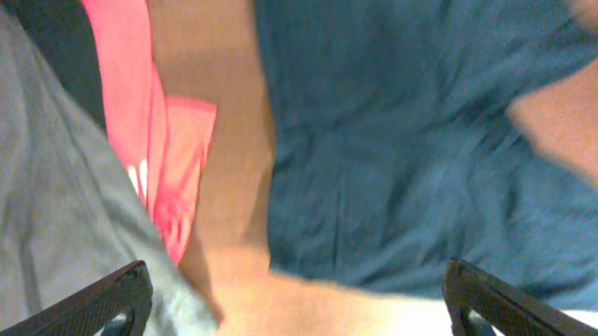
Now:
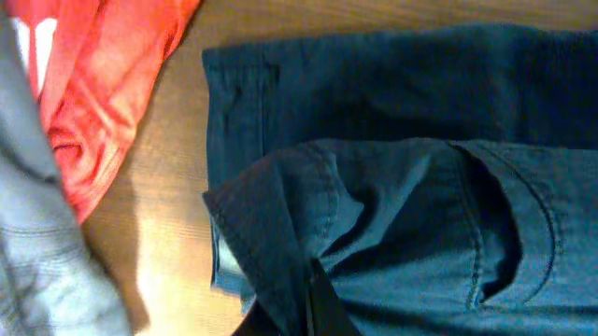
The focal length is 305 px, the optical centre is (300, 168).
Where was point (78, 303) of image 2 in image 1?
[186, 310]
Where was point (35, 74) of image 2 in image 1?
[141, 192]
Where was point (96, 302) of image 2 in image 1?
[195, 307]
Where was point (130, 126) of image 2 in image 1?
[191, 205]
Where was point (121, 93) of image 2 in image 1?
[184, 190]
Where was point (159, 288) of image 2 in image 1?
[226, 294]
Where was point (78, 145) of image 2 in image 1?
[168, 222]
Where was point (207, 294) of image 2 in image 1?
[255, 290]
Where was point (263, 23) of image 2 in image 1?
[248, 132]
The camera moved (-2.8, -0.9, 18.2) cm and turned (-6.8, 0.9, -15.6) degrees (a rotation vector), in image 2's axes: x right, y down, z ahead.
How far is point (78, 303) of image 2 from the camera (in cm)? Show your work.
Match in image 1: (186, 310)
Lens distortion: small
Without the rotation = (186, 310) rotated by (6.8, -0.9, 15.6) degrees = (157, 235)
Shift in x = 157 - 78 = 79 px
Pixels from centre = 157 - 300 = -143 px
Depth = (focal length * move right - pixels from centre * move ahead) / shift = (305 * (-2.8) - (-143) * 18.2) / 79 = (-854 - (-2602.6)) / 79 = 1748.6 / 79 = 22.1 cm
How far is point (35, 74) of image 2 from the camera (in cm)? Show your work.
Match in image 1: (141, 192)
Lens distortion: small
Without the rotation = (141, 192) rotated by (6.8, -0.9, 15.6) degrees = (138, 111)
Shift in x = 138 - 35 = 103 px
Pixels from centre = 138 - 300 = -162 px
Depth = (focal length * move right - pixels from centre * move ahead) / shift = (305 * (-2.8) - (-162) * 18.2) / 103 = (-854 - (-2948.4)) / 103 = 2094.4 / 103 = 20.3 cm
